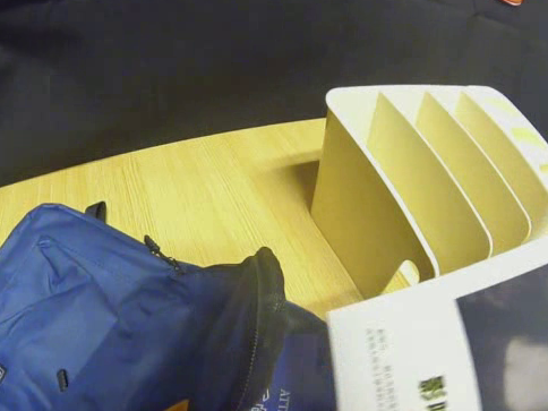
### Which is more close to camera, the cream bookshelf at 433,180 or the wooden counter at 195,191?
The cream bookshelf is closer to the camera.

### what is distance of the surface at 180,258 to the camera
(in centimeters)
It's 44.0 cm away.

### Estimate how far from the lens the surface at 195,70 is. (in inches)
Depth: 18.7 in.

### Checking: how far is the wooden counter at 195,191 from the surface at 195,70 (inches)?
It comes to 8.1 in.

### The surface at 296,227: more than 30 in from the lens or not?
no

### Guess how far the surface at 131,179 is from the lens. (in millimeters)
Approximately 541 mm.

